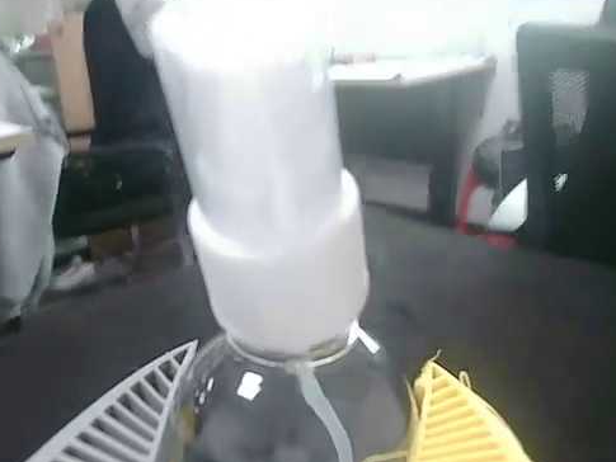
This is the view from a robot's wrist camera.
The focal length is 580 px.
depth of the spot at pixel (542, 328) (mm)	354
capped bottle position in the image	(259, 458)
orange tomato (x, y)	No orange tomato in view
